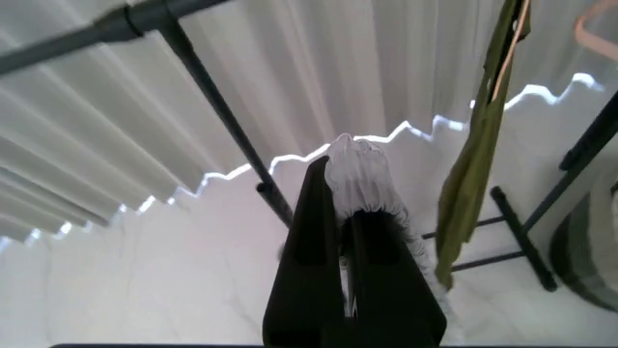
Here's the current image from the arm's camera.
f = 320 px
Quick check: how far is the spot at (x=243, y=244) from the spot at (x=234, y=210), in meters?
approx 0.20 m

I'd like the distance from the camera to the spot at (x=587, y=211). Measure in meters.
Roughly 0.86 m from the viewpoint.

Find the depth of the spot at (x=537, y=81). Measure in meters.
Roughly 1.40 m.

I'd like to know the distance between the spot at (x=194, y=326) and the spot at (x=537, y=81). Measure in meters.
Best guess: 1.85 m.

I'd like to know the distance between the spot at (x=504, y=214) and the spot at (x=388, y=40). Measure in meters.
About 0.79 m apart.

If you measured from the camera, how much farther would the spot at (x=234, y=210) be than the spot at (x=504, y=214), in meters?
0.36 m behind.

